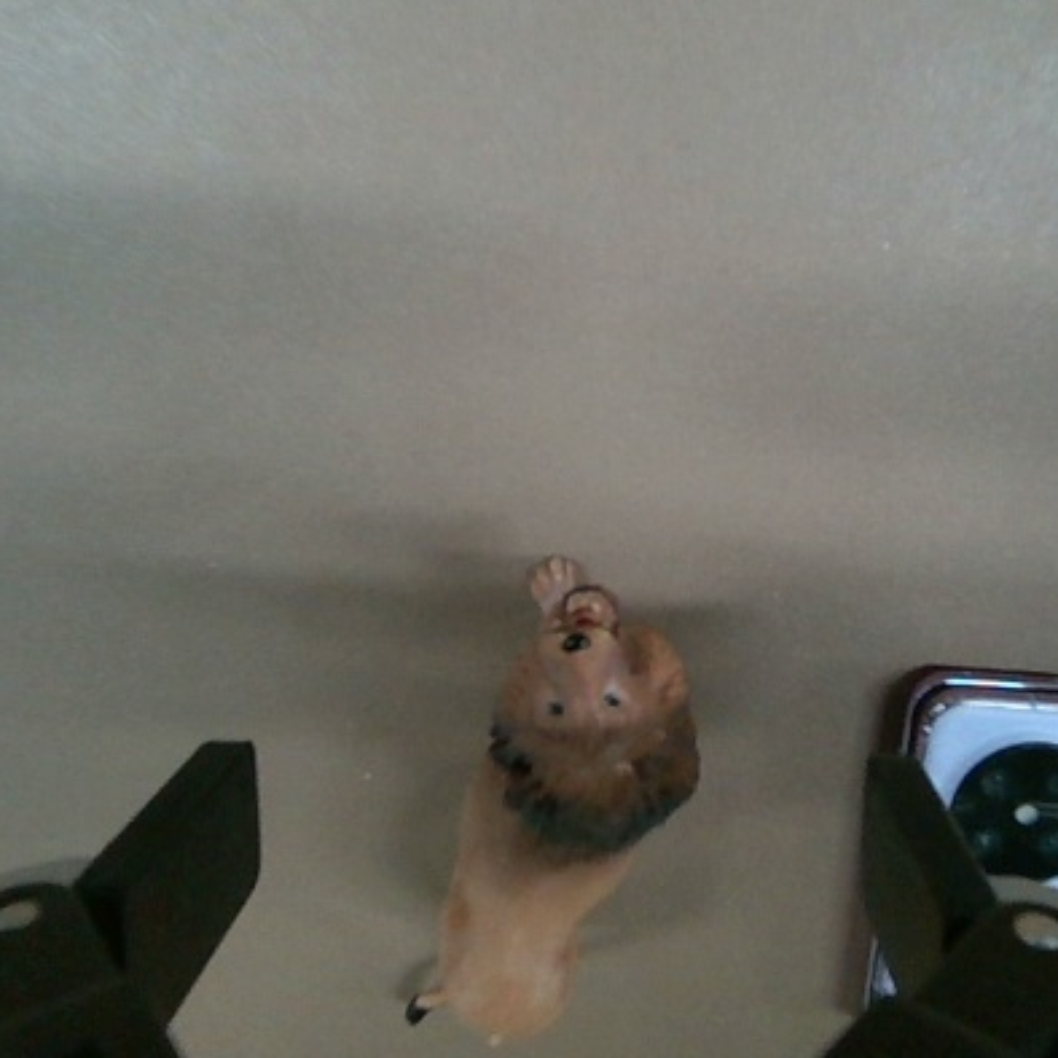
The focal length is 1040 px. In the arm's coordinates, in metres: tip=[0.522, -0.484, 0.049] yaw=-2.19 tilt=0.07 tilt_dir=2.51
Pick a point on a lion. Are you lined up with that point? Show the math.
Lion: pixel (557, 828)
Going straight down, the gripper lands at: (563, 818)
Error right in the picture: about -0.001 m
Error up in the picture: about -0.001 m
Picture right, in the arm's axes = (cos(yaw), sin(yaw)) = (cos(-2.19), sin(-2.19)) = (-0.580, -0.814)
Picture up, in the arm's axes = (-sin(yaw), cos(yaw)) = (0.814, -0.580)
Move = error right * picture right + error up * picture up = -0.001 * (-0.580, -0.814) + (-0.001) * (0.814, -0.580) = (0.000, 0.001) m
New position = tip + move = (0.522, -0.484) + (0.000, 0.001) = (0.522, -0.483) m
Distance to move = sqrt(0.000^2 + 0.001^2) = 0.001 m
Lined up (within 0.02 m)? 0.001 < 0.02, so yes
